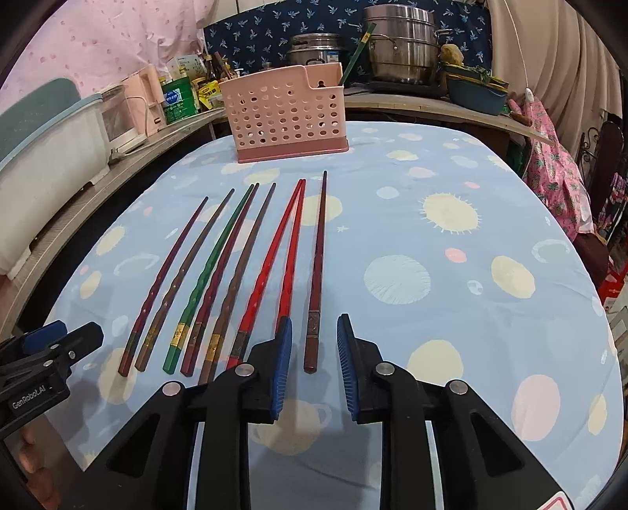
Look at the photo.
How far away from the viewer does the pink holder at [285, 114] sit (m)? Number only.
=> 0.308
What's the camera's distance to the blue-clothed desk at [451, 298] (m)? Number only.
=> 0.151
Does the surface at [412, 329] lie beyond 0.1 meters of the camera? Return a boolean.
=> True
